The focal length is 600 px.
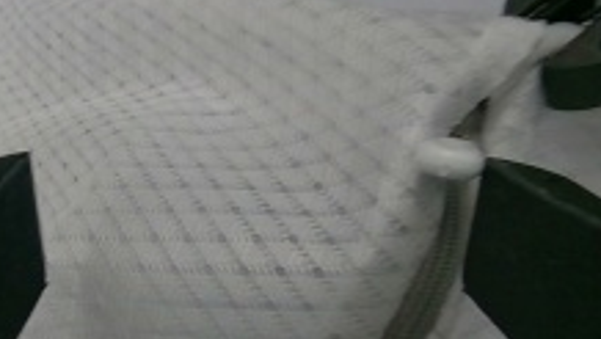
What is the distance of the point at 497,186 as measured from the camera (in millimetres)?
100

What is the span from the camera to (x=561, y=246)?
86 millimetres

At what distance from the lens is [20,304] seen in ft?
0.30

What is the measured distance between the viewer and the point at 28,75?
0.685 ft

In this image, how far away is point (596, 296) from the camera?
0.261 feet
